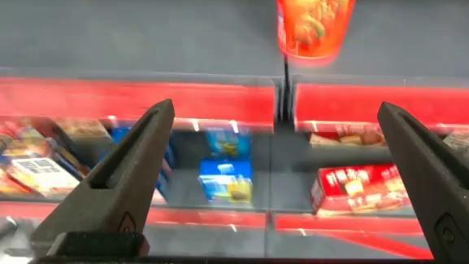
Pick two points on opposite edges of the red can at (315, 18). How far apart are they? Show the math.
Actual size ≈ 6.2 cm
Edge pixels: (278, 18), (349, 18)
Apparent size = 349 - 278 = 71 px
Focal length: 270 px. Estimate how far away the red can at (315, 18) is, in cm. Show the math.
Distance = focal length × actual size / apparent size = 270 × 6.2 / 71 = 23.6 cm
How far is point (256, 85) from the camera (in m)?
0.24
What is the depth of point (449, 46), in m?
0.26
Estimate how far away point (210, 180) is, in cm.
47.9
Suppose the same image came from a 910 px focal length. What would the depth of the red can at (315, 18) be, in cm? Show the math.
Distance = focal length × actual size / apparent size = 910 × 6.2 / 71 = 79.5 cm
